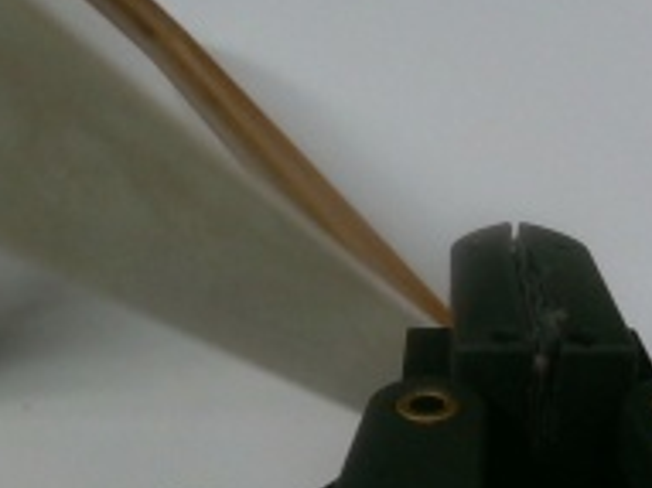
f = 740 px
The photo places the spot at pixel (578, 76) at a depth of 28 cm.
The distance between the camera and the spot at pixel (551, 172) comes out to 25 cm.
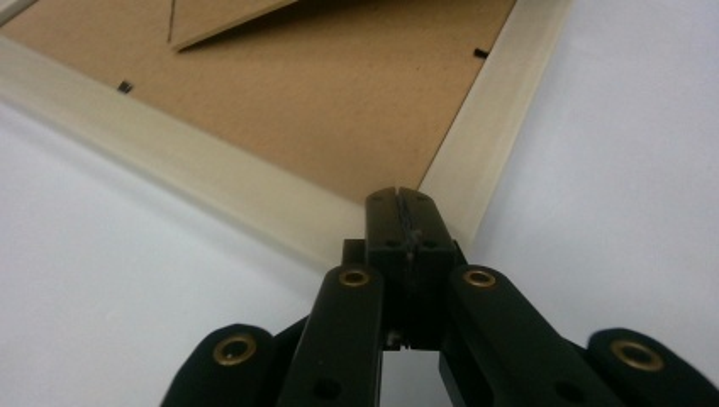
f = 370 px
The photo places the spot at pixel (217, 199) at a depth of 14 cm.
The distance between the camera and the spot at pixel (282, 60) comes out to 18 cm.
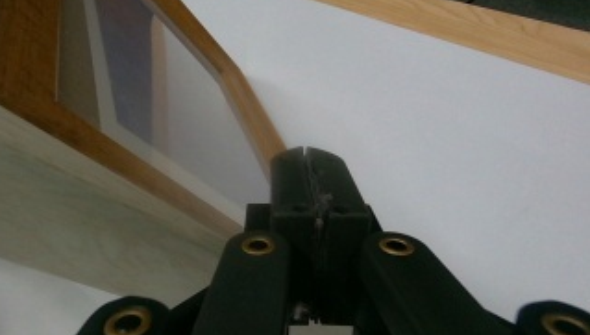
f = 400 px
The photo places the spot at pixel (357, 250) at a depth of 8 cm.
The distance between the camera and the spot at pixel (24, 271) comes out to 24 cm.
